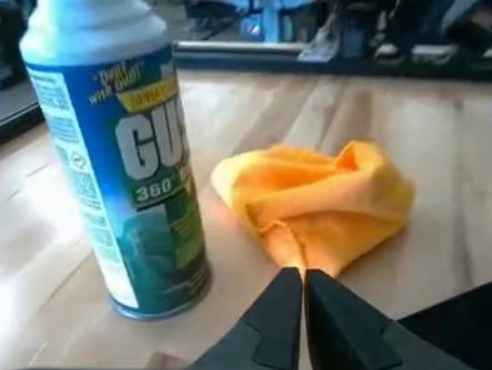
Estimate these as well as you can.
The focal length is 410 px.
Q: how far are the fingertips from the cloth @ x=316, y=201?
5.8in
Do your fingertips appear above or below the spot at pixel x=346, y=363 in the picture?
above
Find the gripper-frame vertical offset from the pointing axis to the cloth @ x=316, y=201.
down by 0.9in
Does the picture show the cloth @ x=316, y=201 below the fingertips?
no
